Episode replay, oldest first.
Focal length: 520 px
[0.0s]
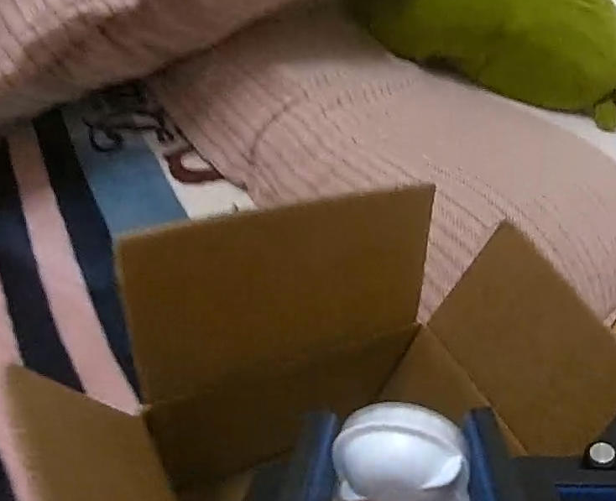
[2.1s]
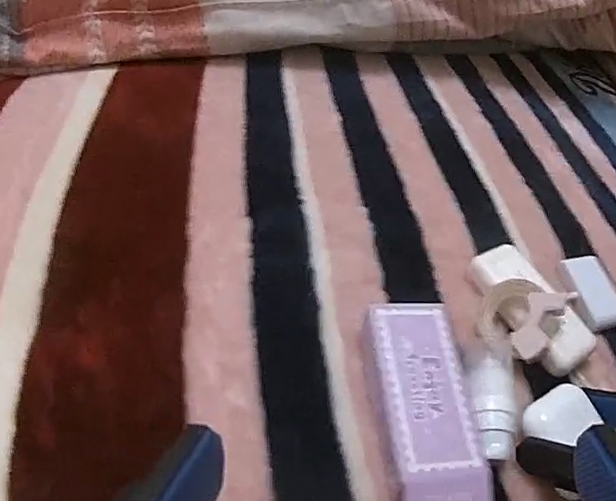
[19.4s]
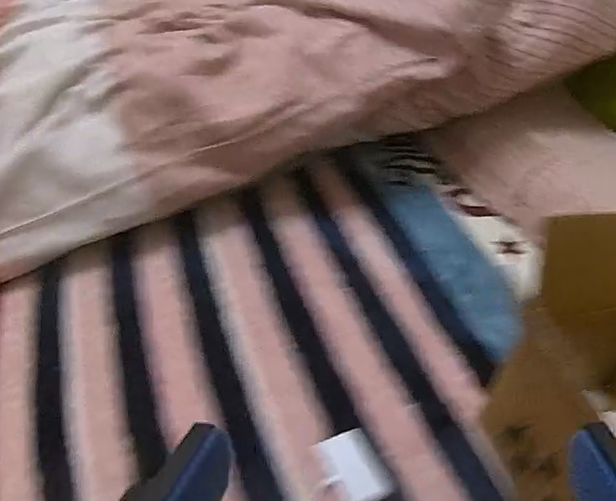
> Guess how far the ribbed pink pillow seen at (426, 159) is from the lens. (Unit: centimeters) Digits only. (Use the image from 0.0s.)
39.6
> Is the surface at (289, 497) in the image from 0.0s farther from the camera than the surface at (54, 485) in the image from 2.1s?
no
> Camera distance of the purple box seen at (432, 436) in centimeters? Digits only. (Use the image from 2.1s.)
18.4
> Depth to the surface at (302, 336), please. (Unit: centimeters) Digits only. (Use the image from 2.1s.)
23.7
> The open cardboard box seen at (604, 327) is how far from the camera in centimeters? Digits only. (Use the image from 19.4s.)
31.3
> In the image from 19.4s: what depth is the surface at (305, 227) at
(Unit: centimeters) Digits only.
52.2
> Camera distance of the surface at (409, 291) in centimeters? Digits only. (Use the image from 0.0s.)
22.7
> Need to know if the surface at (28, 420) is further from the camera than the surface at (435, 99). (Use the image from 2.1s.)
no
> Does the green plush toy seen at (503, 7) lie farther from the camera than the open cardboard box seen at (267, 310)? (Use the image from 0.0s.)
yes
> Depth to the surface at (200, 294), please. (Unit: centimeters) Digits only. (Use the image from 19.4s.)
43.6
